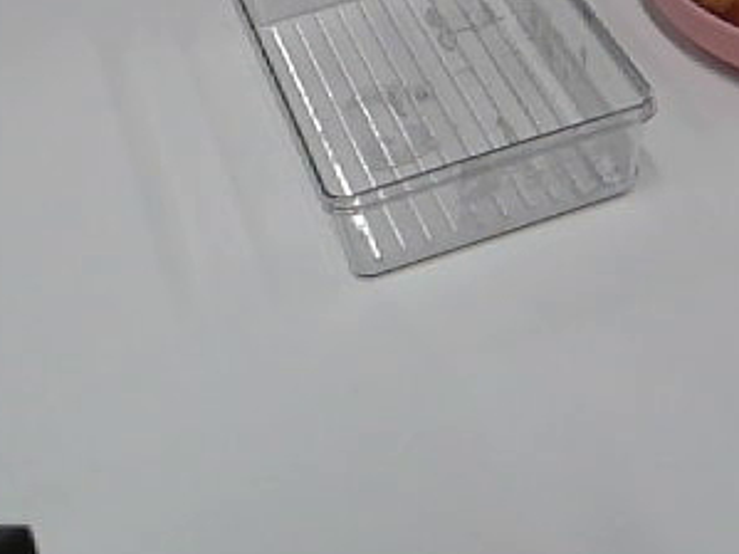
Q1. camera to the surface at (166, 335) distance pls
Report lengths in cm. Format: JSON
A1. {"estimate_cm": 47.3}

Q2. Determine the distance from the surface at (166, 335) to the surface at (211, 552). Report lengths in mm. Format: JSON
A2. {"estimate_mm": 97}

